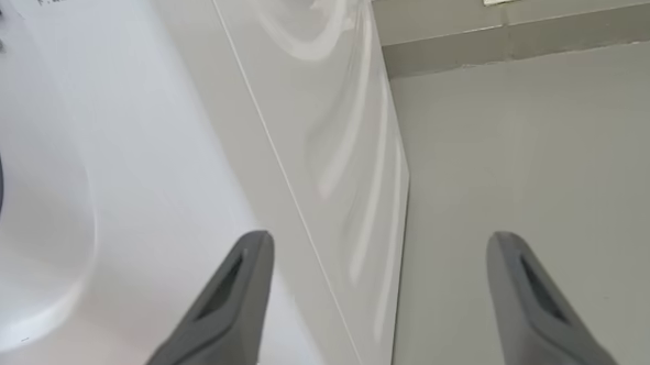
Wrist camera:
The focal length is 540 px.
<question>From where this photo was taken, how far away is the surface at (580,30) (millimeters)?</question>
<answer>1114</answer>
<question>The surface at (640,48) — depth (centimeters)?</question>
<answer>107.9</answer>
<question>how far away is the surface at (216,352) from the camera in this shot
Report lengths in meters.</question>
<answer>0.084</answer>
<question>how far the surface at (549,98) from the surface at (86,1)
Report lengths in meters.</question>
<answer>0.952</answer>
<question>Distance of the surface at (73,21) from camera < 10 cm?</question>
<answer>No.</answer>
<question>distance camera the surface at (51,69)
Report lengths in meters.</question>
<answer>0.286</answer>
